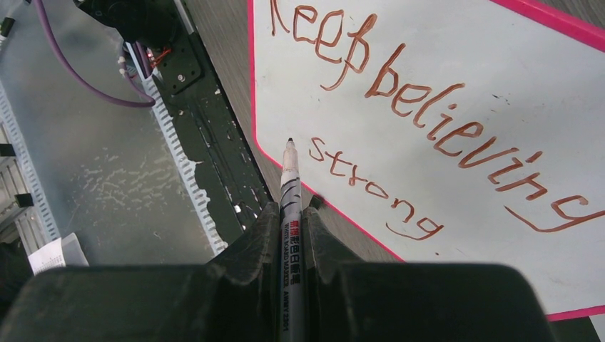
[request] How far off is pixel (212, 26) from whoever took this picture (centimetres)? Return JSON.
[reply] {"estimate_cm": 46.2}
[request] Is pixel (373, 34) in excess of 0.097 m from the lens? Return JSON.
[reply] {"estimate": true}
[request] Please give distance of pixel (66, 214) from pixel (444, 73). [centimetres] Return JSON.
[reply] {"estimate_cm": 70.8}
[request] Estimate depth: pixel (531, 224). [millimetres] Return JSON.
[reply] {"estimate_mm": 212}
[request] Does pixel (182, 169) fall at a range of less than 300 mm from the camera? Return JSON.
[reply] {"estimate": false}
